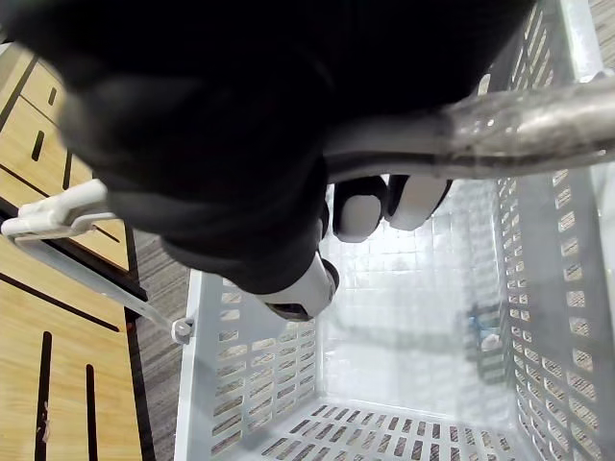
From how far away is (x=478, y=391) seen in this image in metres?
0.287

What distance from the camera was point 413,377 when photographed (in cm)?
31.4

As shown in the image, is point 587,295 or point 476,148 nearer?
point 476,148

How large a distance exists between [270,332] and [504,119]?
0.271 m

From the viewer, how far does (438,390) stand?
0.990ft

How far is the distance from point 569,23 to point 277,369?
0.317 meters

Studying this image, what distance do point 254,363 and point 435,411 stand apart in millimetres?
194

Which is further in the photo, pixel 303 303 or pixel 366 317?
pixel 366 317

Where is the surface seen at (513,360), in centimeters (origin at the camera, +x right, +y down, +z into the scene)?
(20.0, 11.1, 27.0)

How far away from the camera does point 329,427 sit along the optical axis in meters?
0.277

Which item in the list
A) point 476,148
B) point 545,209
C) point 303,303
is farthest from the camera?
point 545,209

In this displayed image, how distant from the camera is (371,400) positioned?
0.329 metres

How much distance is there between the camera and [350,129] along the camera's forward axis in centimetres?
6.4

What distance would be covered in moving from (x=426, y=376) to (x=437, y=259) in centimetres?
12.5

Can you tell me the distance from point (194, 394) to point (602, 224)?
0.246 m

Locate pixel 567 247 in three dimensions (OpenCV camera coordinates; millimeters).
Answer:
(129, 3, 139)

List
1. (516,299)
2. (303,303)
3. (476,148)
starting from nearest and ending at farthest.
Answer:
(476,148) < (303,303) < (516,299)

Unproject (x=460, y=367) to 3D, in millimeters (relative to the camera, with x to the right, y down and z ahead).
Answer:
(165, 129, 298)

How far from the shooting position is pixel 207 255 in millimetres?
66

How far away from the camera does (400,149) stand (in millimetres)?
64

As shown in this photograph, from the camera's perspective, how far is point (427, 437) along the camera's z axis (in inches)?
10.13

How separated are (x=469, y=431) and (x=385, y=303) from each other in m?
0.135
